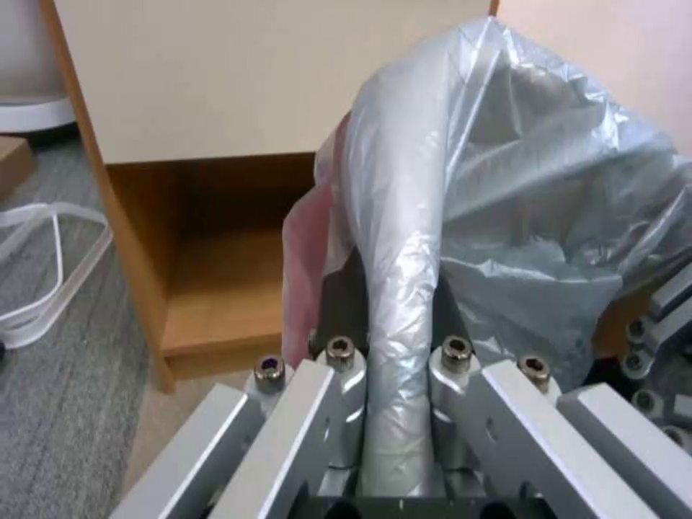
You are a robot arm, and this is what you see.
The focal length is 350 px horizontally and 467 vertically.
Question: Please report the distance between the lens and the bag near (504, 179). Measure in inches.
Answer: About 6.1 in.

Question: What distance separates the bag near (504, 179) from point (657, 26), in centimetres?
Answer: My estimate is 90.4 cm.

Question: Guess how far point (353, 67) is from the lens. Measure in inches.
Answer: It's about 13.2 in away.

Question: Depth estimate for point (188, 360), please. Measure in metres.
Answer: Point (188, 360) sits about 0.502 m away.

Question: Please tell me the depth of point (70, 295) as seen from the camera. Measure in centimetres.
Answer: That's 60.3 cm.

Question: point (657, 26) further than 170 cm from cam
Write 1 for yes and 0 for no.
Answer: 0

